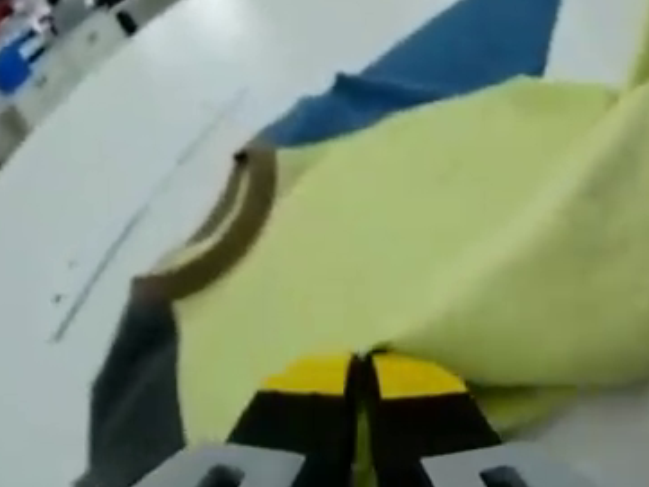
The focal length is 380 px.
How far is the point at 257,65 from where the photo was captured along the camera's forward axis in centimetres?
37.3

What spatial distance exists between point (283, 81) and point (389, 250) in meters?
0.224

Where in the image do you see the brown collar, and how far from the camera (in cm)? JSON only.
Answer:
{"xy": [227, 229], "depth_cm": 22.0}

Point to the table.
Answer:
[20, 363]

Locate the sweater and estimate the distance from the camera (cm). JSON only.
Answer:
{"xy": [488, 220], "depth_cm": 17.3}

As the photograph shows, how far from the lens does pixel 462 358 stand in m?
0.108

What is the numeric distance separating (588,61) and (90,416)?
42.4 centimetres

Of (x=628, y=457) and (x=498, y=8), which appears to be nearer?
(x=628, y=457)

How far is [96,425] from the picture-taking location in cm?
17.5

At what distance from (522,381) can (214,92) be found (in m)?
0.374

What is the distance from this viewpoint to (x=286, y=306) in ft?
0.607

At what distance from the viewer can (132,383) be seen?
0.184 metres

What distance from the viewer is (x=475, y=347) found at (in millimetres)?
108

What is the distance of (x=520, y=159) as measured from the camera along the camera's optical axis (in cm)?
18.4

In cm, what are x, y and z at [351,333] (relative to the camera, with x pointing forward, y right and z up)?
(16.6, 1.1, -4.0)

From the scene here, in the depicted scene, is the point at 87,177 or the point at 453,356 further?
the point at 87,177

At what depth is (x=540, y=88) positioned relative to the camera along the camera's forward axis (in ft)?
0.646

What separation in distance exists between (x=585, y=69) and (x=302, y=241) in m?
0.245

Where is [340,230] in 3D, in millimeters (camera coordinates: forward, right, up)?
(201, 8, 7)

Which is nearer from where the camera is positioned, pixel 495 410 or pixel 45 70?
pixel 495 410
